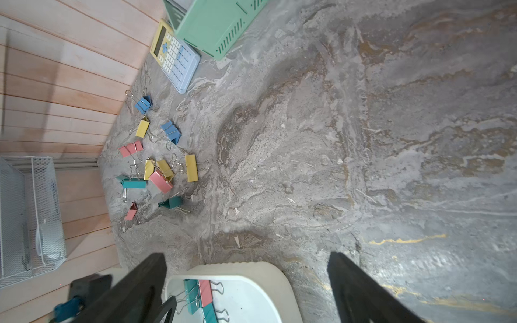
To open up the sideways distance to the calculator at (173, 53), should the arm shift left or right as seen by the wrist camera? Right
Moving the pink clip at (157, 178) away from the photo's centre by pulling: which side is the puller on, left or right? Left
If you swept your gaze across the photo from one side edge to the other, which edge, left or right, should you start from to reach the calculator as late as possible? Right
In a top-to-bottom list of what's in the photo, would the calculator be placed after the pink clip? No
